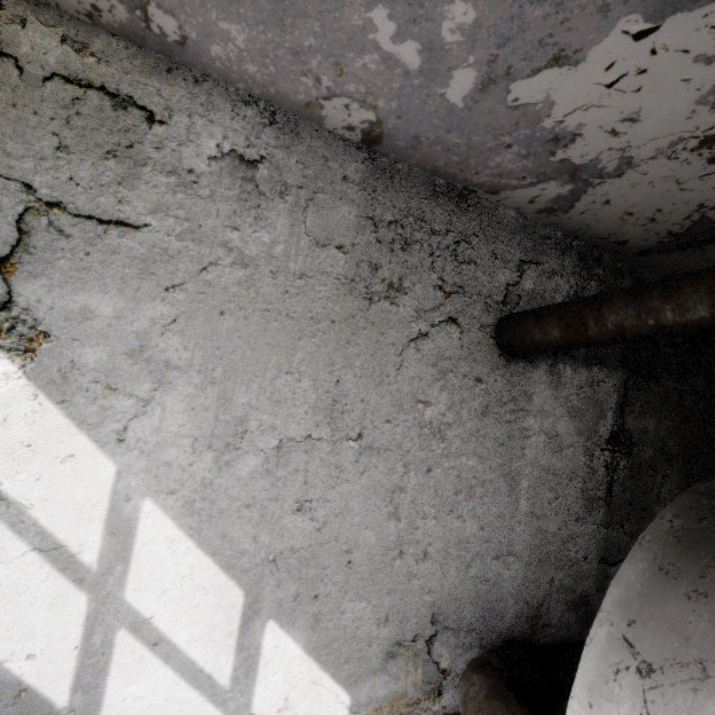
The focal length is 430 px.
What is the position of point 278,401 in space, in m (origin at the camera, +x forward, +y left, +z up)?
(4.55, 0.84, -0.49)

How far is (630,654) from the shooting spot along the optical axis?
219cm

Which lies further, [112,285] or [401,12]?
[112,285]

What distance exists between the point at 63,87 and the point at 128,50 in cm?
73

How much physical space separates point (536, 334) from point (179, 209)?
4176 millimetres

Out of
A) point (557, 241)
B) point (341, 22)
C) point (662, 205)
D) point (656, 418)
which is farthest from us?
point (656, 418)

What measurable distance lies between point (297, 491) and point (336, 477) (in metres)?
0.46

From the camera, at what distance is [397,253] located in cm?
530

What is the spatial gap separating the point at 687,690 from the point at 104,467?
435 centimetres

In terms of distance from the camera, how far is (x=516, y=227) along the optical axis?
6129mm

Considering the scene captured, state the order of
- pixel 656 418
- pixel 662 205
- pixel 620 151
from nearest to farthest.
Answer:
pixel 620 151 → pixel 662 205 → pixel 656 418

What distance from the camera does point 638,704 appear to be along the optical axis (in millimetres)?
2040

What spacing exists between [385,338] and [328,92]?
2.62 m

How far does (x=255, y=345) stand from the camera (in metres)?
4.51

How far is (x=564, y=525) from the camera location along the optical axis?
20.0ft

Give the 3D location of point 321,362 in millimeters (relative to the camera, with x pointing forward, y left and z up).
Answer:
(4780, 400, -75)

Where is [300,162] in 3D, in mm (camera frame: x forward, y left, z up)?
(4877, 633, 2141)

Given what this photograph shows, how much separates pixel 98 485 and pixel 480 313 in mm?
4764

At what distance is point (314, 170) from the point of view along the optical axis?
494 cm

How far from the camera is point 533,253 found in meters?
6.23

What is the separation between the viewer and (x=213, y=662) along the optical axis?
13.3ft

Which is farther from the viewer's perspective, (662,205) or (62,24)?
(662,205)

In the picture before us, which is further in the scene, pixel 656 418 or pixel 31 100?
pixel 656 418
